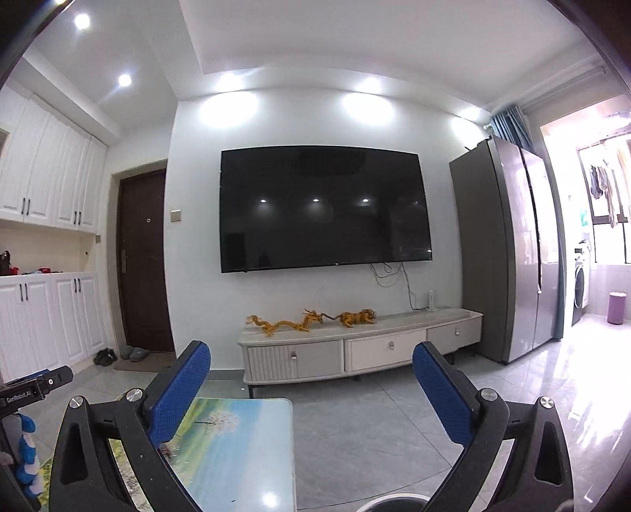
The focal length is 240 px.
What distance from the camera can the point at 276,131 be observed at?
1655mm

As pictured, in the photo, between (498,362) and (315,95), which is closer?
(498,362)

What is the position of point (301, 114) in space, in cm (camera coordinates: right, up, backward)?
(-8.5, 131.1, -167.6)

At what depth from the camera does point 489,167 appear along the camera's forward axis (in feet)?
4.446

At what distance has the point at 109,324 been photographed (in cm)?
187.2

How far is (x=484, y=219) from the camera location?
1.537 metres

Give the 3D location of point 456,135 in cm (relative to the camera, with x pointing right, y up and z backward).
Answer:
(150.3, 143.8, -186.8)

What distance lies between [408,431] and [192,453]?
40.41 inches

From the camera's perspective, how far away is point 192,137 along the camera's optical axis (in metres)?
1.583

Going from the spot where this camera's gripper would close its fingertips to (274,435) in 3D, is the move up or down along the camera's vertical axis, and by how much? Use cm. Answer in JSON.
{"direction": "down", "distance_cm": 33.7}

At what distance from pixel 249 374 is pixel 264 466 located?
109.2 centimetres

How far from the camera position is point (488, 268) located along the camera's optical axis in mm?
1533

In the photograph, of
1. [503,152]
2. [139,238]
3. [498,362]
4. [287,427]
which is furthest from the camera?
[139,238]

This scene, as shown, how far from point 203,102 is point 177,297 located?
1.688 m

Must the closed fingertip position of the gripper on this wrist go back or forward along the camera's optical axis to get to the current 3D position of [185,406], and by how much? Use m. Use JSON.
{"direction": "back", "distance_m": 0.048}

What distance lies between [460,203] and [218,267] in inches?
81.57

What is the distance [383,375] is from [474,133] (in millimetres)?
2655

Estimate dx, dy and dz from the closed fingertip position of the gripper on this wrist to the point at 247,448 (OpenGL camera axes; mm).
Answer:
(-141, -344, -287)

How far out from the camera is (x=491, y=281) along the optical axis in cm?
151.4

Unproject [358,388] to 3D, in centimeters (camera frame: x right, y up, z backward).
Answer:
(31.2, -76.1, -147.4)

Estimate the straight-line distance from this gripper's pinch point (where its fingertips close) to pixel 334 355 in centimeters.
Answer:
140.7

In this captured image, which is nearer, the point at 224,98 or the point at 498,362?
the point at 498,362

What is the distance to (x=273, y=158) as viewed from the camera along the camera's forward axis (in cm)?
158.5

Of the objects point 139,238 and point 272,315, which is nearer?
point 272,315

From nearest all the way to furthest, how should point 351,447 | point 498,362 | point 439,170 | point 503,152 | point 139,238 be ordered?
1. point 351,447
2. point 503,152
3. point 498,362
4. point 439,170
5. point 139,238

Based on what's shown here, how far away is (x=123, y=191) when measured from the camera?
6.778ft

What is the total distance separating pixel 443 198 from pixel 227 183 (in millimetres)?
1785
